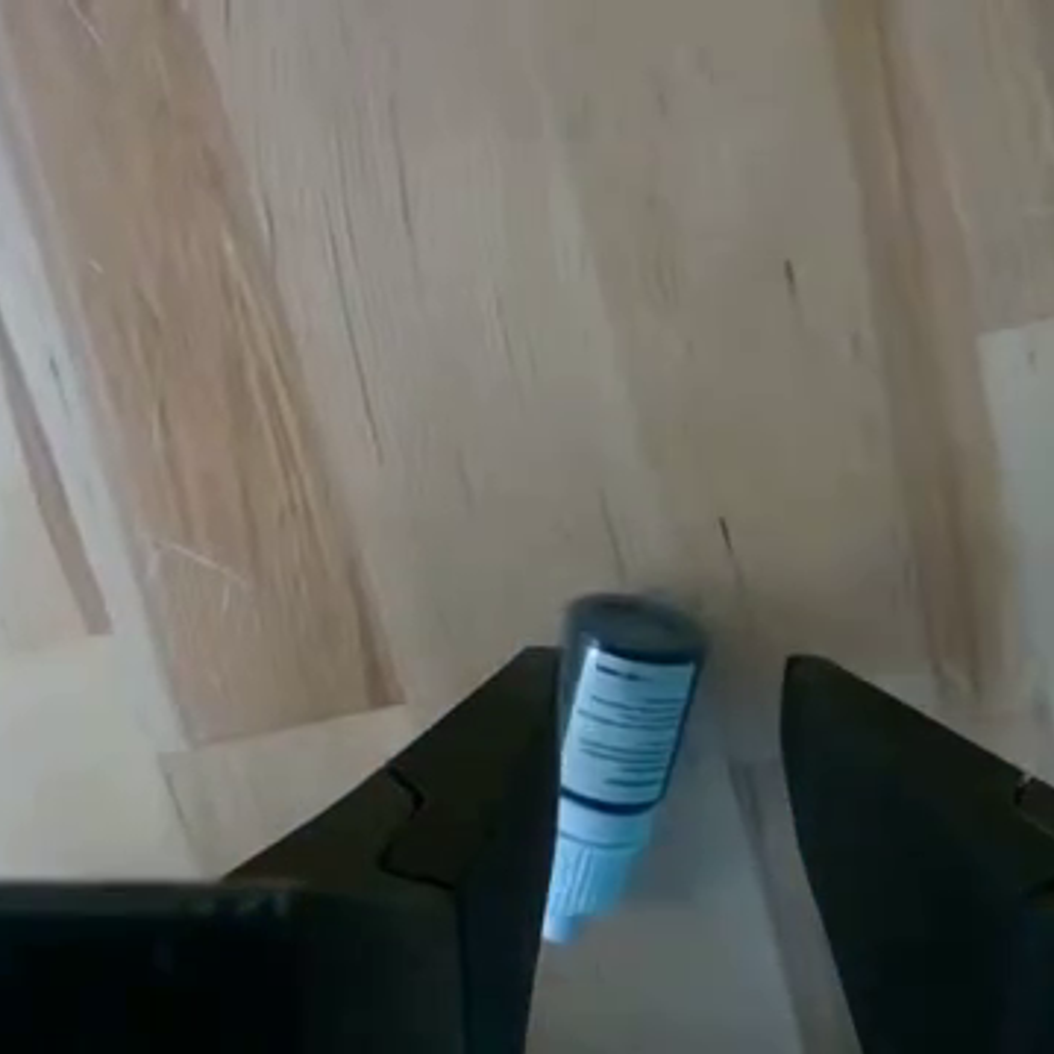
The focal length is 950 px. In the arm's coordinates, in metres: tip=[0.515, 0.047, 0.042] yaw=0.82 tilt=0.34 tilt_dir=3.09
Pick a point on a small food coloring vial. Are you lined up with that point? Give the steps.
Small food coloring vial: at (620, 747)
Where the gripper would land: (702, 676)
Gap right in the image ≈ -0.010 m
Gap up in the image ≈ -0.009 m
Image right, in the arm's axes = (cos(yaw), sin(yaw)) = (cos(0.82), sin(0.82)) = (0.682, 0.731)
Image up, in the arm's axes = (-sin(yaw), cos(yaw)) = (-0.731, 0.682)
Move = gap right × image right + gap up × image up = -0.010 × (0.682, 0.731) + (-0.009) × (-0.731, 0.682) = (0.000, -0.013) m
Goal = tip + move = (0.515, 0.047) + (0.000, -0.013) = (0.515, 0.034) m
Distance to move = √(0.000² + (-0.013)²) = 0.013 m
Lined up (within 0.02 m)? 0.013 < 0.02, so yes
